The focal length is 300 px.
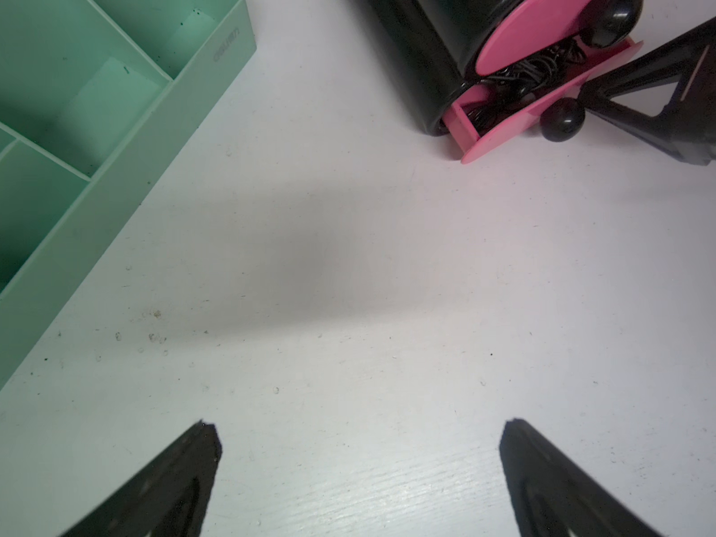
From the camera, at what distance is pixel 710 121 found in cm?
16.8

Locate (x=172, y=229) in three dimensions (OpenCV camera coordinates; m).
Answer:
(-0.138, -0.027, 0.225)

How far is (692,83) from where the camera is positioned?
0.180 metres

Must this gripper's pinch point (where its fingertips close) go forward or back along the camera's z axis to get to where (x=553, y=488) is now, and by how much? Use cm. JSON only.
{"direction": "back", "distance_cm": 2.5}

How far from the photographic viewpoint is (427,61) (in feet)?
0.693

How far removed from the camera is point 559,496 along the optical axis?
0.069 meters

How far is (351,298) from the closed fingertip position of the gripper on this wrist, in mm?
137

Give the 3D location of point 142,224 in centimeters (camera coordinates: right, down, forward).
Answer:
(-15.8, -3.0, 22.3)

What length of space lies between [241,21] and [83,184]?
0.155 meters

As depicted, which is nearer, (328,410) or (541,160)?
(328,410)

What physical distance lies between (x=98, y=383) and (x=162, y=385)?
40 millimetres

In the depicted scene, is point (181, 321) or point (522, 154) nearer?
point (181, 321)

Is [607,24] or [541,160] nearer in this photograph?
[607,24]

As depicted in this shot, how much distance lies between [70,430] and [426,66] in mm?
331

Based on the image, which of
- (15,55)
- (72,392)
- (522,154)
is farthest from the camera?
(522,154)

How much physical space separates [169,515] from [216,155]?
22.4 centimetres

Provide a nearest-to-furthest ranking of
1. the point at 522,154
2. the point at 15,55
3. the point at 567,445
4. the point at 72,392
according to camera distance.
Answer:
1. the point at 15,55
2. the point at 72,392
3. the point at 567,445
4. the point at 522,154

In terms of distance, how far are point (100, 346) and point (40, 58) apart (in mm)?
170

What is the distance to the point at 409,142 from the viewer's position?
0.842 feet

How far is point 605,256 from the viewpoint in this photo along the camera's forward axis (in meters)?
0.258

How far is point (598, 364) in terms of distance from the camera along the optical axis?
0.241m

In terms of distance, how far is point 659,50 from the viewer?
198 mm

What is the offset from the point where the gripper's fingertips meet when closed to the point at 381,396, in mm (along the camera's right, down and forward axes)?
(16, 38, 124)

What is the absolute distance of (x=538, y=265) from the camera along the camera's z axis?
250 mm

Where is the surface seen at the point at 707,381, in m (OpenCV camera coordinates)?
(0.291, 0.088, 0.248)

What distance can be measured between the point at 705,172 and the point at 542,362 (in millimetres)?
250

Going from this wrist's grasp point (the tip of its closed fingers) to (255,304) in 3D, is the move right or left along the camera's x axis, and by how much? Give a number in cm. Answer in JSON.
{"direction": "left", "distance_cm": 7.6}
